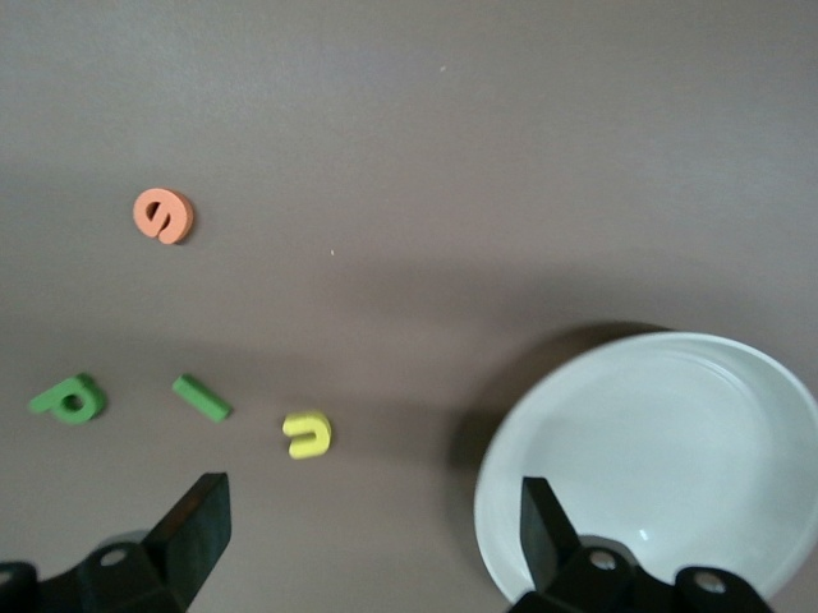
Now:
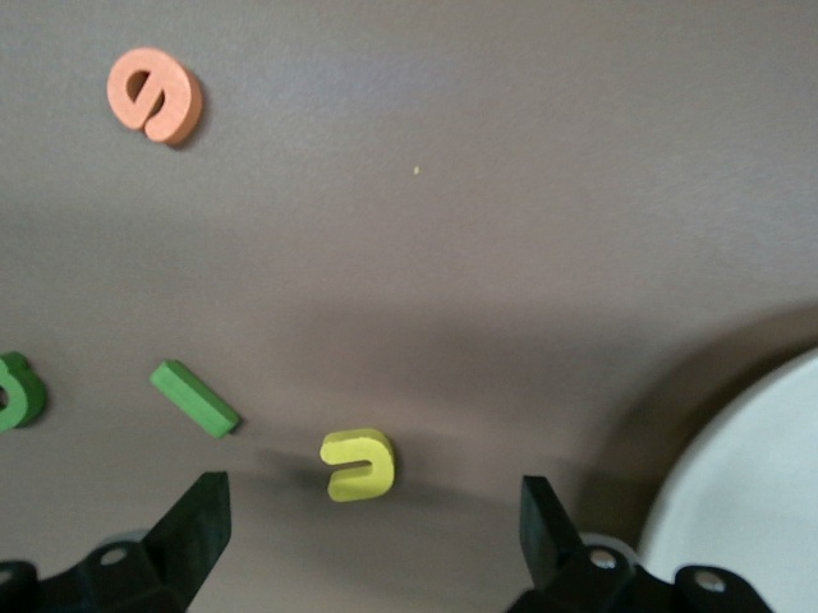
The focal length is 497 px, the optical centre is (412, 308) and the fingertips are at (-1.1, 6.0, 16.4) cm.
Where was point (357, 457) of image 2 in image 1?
[306, 430]
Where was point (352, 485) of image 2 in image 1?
[304, 448]
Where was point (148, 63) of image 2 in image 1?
[159, 197]
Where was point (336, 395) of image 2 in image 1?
[291, 390]
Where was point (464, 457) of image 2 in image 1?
[375, 423]
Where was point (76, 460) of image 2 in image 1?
[127, 439]
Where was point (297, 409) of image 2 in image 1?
[266, 400]
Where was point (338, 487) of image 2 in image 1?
[295, 449]
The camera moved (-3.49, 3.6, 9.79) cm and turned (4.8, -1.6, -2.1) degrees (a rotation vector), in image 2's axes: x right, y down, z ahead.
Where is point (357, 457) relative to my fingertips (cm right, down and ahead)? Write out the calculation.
Match in image 1: (306, 430)
Lens distortion: small
Without the rotation = (306, 430) rotated by (-4.8, 1.6, 2.1) degrees = (313, 470)
Shift in x = 313 - 357 = -44 px
Pixels from centre = 313 - 412 = -99 px
Depth = (focal length · move right - pixels from centre · move ahead) / shift = (497 · (-3.49) - (-99) · 9.79) / (-44) = (-1734.53 - (-969.21)) / (-44) = -765.32 / (-44) = 17.4 cm
Right of the camera = (x - centre x) · depth / focal length = (357 - 412) · 17.4 / 497 = -1.9 cm
Down from the camera = (y - centre y) · depth / focal length = (457 - 308) · 17.4 / 497 = 5.2 cm
Offset = (right, down, depth) - fingertips = (-1.9, 5.2, 17.4) - (-1.1, 6.0, 16.4) = (-0.8, -0.8, 1.0) cm
Between the fingers? maybe
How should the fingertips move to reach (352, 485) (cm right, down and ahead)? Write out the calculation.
Match in image 1: (304, 448)
Lens distortion: small
Without the rotation = (304, 448) rotated by (-4.8, 1.6, 2.1) degrees = (310, 489)
Shift in x = 310 - 352 = -42 px
Pixels from centre = 310 - 412 = -102 px
Depth = (focal length · move right - pixels from centre · move ahead) / shift = (497 · (-3.49) - (-102) · 9.79) / (-42) = (-1734.53 - (-998.58)) / (-42) = -735.95 / (-42) = 17.5 cm
Right of the camera = (x - centre x) · depth / focal length = (352 - 412) · 17.5 / 497 = -2.1 cm
Down from the camera = (y - centre y) · depth / focal length = (485 - 308) · 17.5 / 497 = 6.2 cm
Offset = (right, down, depth) - fingertips = (-2.1, 6.2, 17.5) - (-1.1, 6.0, 16.4) = (-1.0, 0.2, 1.1) cm
Between the fingers? maybe
